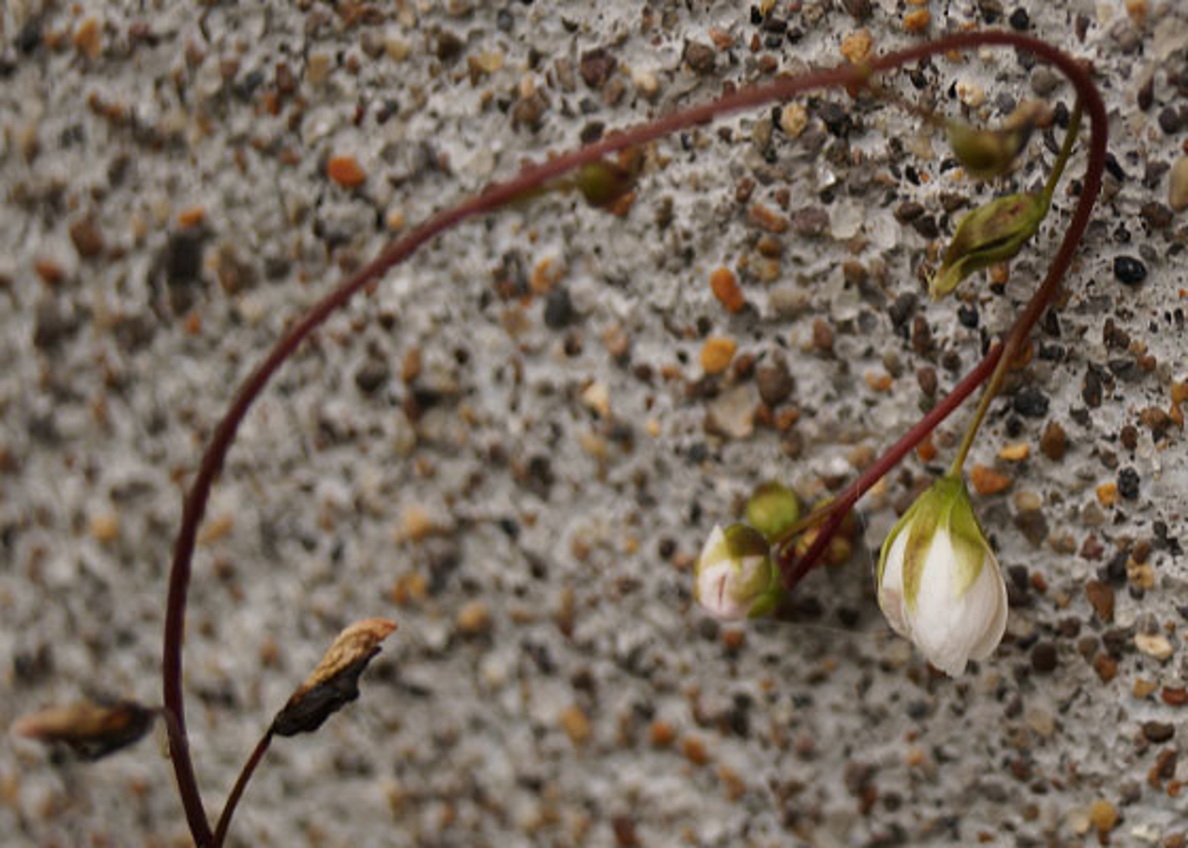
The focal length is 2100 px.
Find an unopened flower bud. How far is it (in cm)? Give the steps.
Pixel: (942, 579)
Edges: (928, 490), (957, 673)
Apparent size = sqrt((957 - 928)^2 + (673 - 490)^2) = 185 px
Actual size ≈ 1.1 cm
Depth = focal length * actual size / apparent size = 2100 * 1.1 / 185 = 12.5 cm
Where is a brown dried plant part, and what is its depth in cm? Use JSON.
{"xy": [88, 726], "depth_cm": 10.3}
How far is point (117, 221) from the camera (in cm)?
13.4
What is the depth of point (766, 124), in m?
0.128
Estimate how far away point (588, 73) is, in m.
0.129
